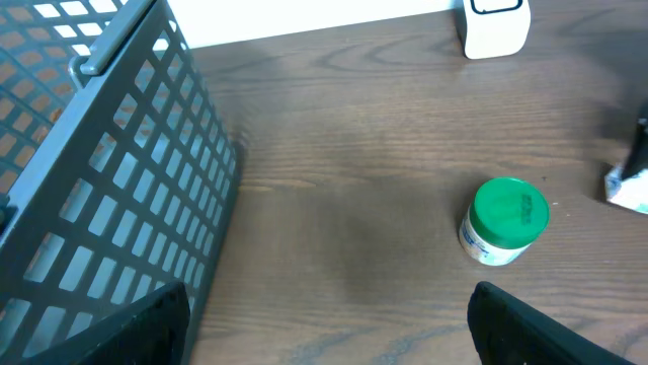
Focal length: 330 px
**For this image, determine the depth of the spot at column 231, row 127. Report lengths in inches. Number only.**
20.9

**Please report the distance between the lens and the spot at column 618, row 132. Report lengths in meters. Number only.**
0.417

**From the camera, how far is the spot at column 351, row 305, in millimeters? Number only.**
367

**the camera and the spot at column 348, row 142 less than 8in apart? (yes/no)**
no

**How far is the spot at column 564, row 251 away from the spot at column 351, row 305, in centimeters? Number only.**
24.2

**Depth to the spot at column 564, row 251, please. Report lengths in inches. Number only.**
14.1

